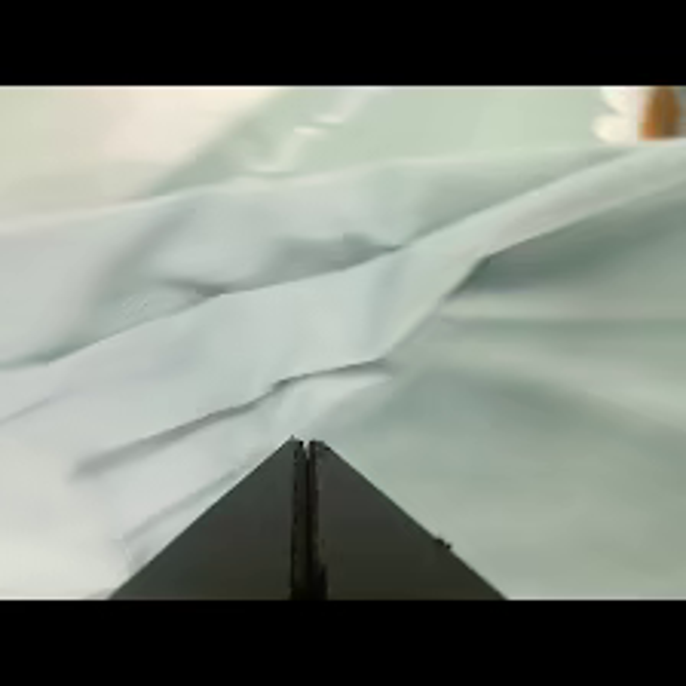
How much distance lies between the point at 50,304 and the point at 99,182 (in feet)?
0.148

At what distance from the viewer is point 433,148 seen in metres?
0.331

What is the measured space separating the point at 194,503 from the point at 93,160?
14.4 centimetres

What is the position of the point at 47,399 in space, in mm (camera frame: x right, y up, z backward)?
(-98, -16, -264)

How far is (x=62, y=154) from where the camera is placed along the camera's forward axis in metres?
0.239

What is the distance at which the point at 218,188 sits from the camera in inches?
10.95

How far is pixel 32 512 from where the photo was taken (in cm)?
27.0

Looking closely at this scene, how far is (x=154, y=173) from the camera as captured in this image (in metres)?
0.260

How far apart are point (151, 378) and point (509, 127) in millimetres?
212

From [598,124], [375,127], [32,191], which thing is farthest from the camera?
[598,124]

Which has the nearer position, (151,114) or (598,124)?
(151,114)

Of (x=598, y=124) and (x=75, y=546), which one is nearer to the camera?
(x=75, y=546)

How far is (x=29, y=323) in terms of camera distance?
0.250m

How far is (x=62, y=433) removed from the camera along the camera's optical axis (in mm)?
269

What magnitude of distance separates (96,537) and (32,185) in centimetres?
13.6

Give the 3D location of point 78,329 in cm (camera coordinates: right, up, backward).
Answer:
(-8.7, 0.9, -26.4)

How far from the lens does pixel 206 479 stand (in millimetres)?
309

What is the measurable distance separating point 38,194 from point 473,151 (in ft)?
0.654

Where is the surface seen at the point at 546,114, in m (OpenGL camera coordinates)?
(0.116, 0.122, -0.375)

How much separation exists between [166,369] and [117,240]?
56 mm

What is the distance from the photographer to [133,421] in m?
0.282

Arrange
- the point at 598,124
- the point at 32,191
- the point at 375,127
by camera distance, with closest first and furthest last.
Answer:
the point at 32,191
the point at 375,127
the point at 598,124
